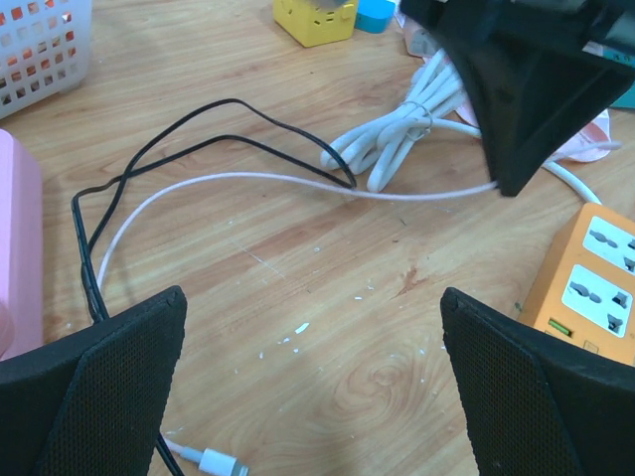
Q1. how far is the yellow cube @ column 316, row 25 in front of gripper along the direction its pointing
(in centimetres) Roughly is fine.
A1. 33 centimetres along the approach axis.

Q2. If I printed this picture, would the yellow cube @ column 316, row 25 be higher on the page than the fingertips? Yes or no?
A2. Yes.

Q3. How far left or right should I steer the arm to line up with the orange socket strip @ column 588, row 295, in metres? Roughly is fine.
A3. Best guess: 0.15 metres right.

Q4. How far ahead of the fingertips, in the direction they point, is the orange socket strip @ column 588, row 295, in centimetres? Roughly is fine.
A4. I'd say 5 centimetres.

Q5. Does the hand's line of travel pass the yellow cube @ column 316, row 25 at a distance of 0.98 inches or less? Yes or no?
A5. No

